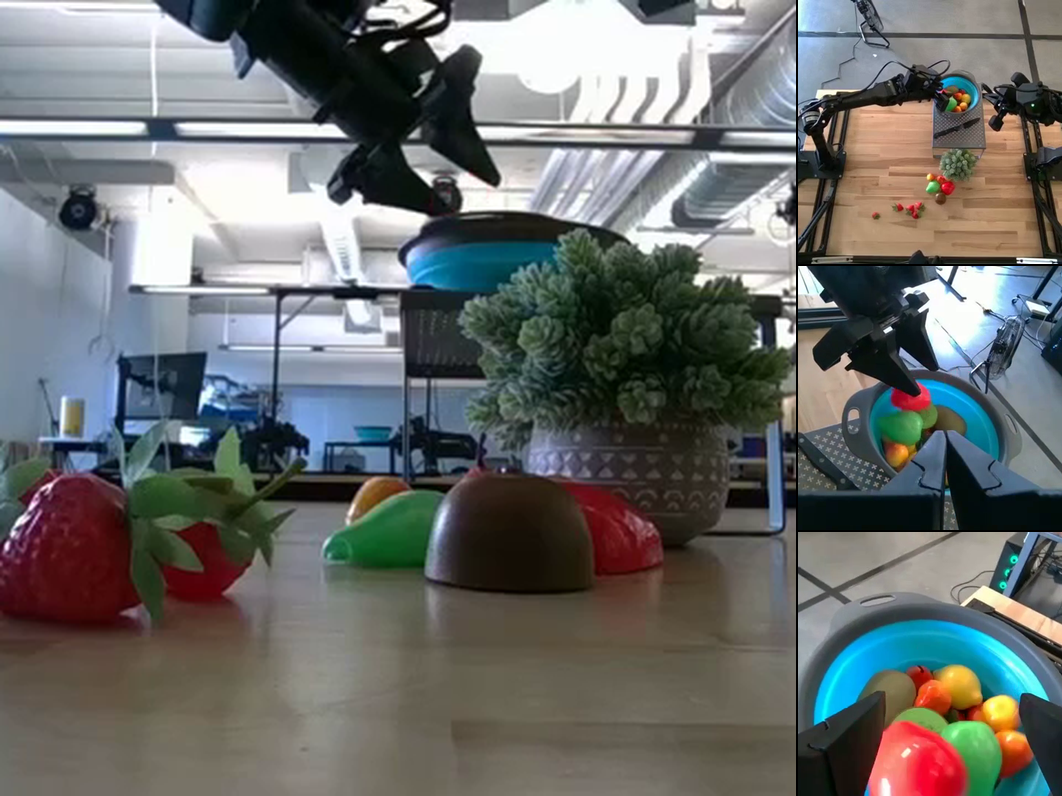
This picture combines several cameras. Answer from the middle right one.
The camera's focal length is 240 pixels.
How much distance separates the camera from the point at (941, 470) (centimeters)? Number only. 6.8
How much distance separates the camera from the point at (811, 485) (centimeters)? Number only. 29.1
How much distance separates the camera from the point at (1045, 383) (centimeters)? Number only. 249.0
